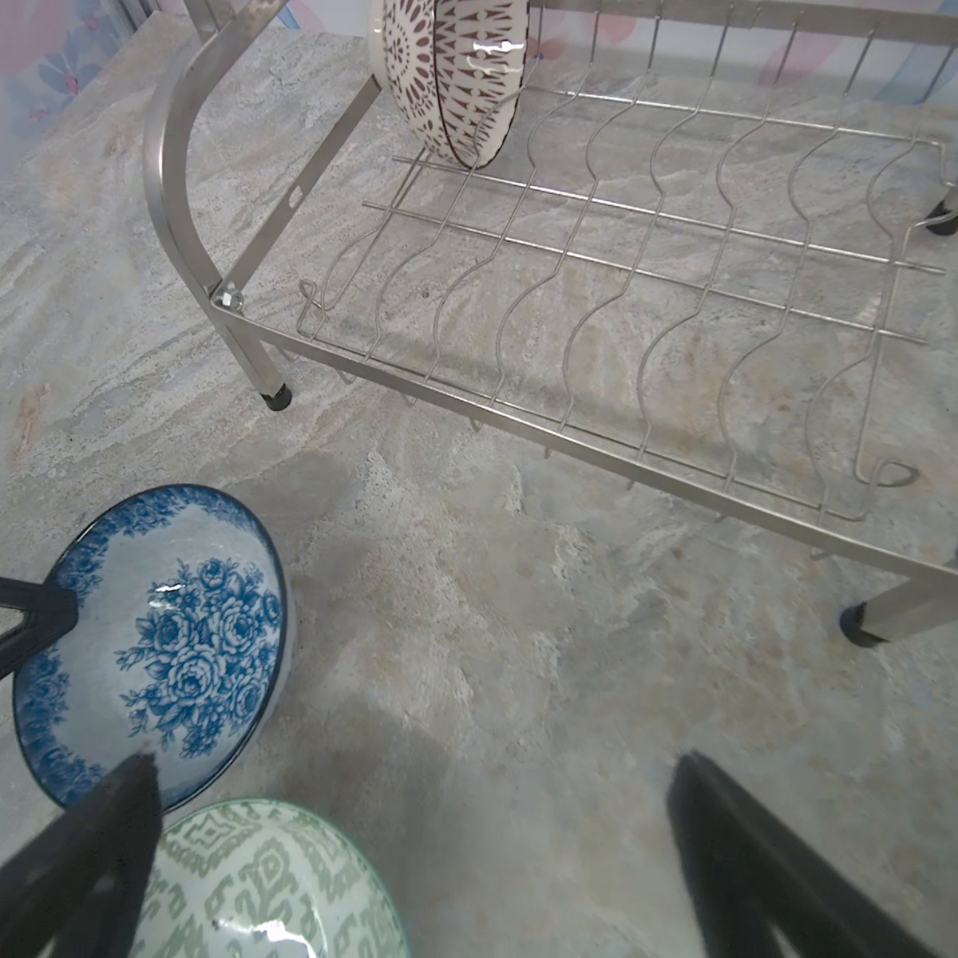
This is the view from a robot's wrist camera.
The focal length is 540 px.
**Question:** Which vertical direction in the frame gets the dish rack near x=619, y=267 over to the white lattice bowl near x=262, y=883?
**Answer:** Down

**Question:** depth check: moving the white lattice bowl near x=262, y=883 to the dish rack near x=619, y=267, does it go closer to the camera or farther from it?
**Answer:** Farther

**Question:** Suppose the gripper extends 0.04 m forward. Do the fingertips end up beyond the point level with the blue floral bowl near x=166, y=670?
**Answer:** No

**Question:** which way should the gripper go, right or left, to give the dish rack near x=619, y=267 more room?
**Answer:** Left

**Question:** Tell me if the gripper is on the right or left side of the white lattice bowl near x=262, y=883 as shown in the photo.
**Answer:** Right

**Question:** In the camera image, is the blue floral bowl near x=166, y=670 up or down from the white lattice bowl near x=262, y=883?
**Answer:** Up

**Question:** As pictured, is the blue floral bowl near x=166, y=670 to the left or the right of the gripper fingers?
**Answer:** Left

